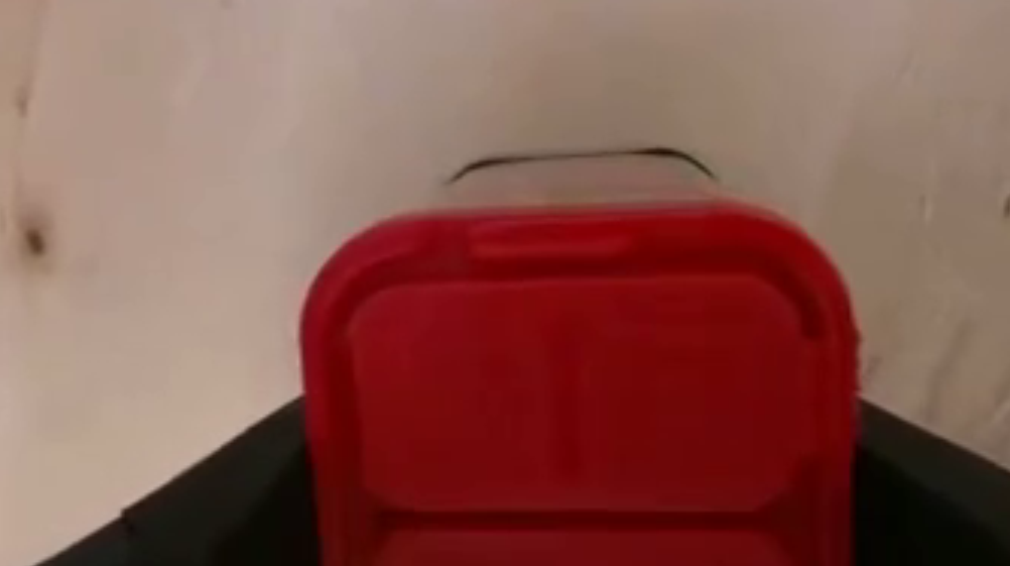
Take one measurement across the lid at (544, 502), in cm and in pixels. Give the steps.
Actual size: about 4.5 cm
Opposite edges: (319, 502), (848, 502)
Apparent size = 848 - 319 = 529 px
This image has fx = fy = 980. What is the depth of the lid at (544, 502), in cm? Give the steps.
Distance = focal length * actual size / apparent size = 980 * 4.5 / 529 = 8.3 cm
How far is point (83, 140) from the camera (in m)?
0.172
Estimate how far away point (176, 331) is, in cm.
17.6
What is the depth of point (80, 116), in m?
0.171
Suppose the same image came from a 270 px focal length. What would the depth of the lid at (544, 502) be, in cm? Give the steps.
Distance = focal length * actual size / apparent size = 270 * 4.5 / 529 = 2.3 cm
